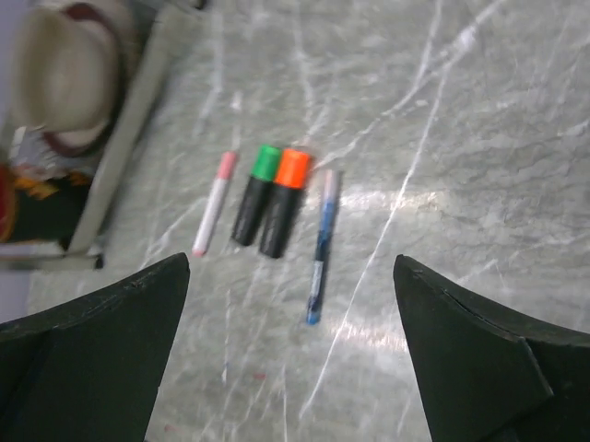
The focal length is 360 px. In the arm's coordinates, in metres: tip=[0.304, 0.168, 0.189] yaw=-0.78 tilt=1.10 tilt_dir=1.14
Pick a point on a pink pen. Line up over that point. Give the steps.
Pink pen: pixel (230, 157)
Going straight down, the gripper lands at: (416, 263)
Error right in the picture ≈ -0.190 m
Error up in the picture ≈ 0.113 m
Picture right, in the arm's axes = (cos(yaw), sin(yaw)) = (cos(-0.78), sin(-0.78)) = (0.711, -0.703)
Picture up, in the arm's axes = (-sin(yaw), cos(yaw)) = (0.703, 0.711)
Move = error right · picture right + error up · picture up = -0.190 · (0.711, -0.703) + 0.113 · (0.703, 0.711) = (-0.056, 0.214) m
Target = tip + move = (0.304, 0.168) + (-0.056, 0.214) = (0.248, 0.382) m
Distance to move = √((-0.056)² + 0.214²) = 0.221 m
Already lined up (within 0.02 m)? 0.221 ≥ 0.02, so no
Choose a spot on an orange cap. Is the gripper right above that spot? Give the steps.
Orange cap: pixel (293, 166)
Going straight down, the gripper lands at: (416, 263)
Error right in the picture ≈ -0.103 m
Error up in the picture ≈ 0.088 m
Picture right, in the arm's axes = (cos(yaw), sin(yaw)) = (cos(-0.78), sin(-0.78)) = (0.711, -0.703)
Picture up, in the arm's axes = (-sin(yaw), cos(yaw)) = (0.703, 0.711)
Move = error right · picture right + error up · picture up = -0.103 · (0.711, -0.703) + 0.088 · (0.703, 0.711) = (-0.011, 0.135) m
Target = tip + move = (0.304, 0.168) + (-0.011, 0.135) = (0.293, 0.303) m
Distance to move = √((-0.011)² + 0.135²) = 0.135 m
Lined up (within 0.02 m)? 0.135 ≥ 0.02, so no
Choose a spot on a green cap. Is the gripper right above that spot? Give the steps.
Green cap: pixel (265, 168)
Going straight down, the gripper lands at: (416, 263)
Error right in the picture ≈ -0.136 m
Error up in the picture ≈ 0.092 m
Picture right, in the arm's axes = (cos(yaw), sin(yaw)) = (cos(-0.78), sin(-0.78)) = (0.711, -0.703)
Picture up, in the arm's axes = (-sin(yaw), cos(yaw)) = (0.703, 0.711)
Move = error right · picture right + error up · picture up = -0.136 · (0.711, -0.703) + 0.092 · (0.703, 0.711) = (-0.032, 0.161) m
Target = tip + move = (0.304, 0.168) + (-0.032, 0.161) = (0.272, 0.329) m
Distance to move = √((-0.032)² + 0.161²) = 0.164 m
Lined up (within 0.02 m)? 0.164 ≥ 0.02, so no
